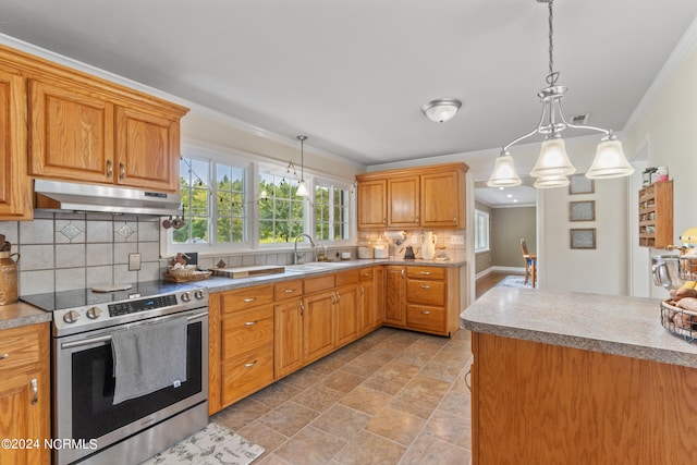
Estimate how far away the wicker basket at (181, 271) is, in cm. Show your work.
Endpoints: (168, 269), (195, 271)
Physical size ≈ 20.9 cm
Size in pixels = √((195 - 168)² + (271 - 269)²) = 27 px
Focal length ≈ 320 px
Depth = focal length · physical size / size in pixels = 320 · 20.9 / 27 = 247.7 cm
